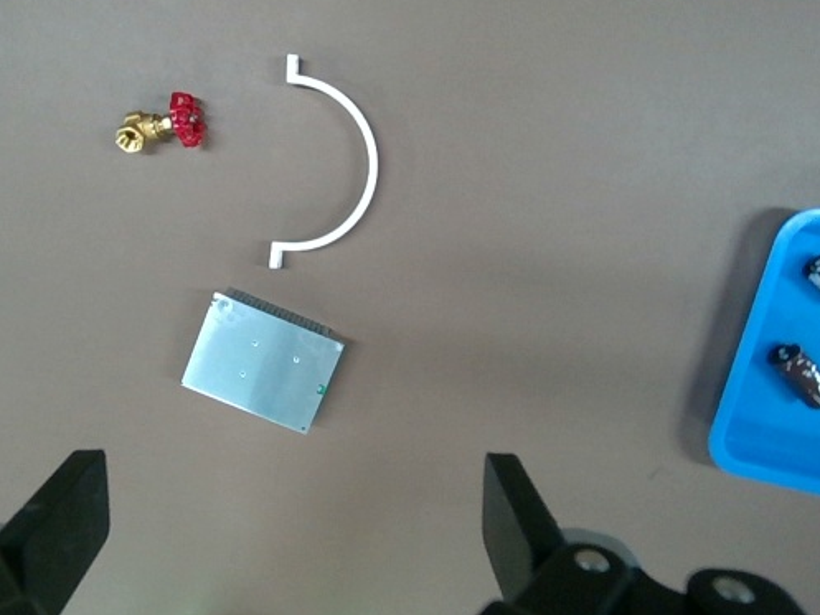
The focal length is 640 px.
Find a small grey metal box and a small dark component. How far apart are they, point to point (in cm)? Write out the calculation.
Small grey metal box: at (261, 358), depth ≈ 60.0 cm
Small dark component: at (801, 371), depth ≈ 58.8 cm
Gap in the image plane ≈ 50.2 cm
Depth gap = 60.0 - 58.8 = 1.2 cm
Distance = sqrt(gap in the image plane^2 + depth gap^2) = sqrt(50.2^2 + 1.2^2) = 50.2 cm
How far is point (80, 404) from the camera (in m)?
0.65
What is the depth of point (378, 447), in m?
0.65
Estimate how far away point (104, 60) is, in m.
0.60
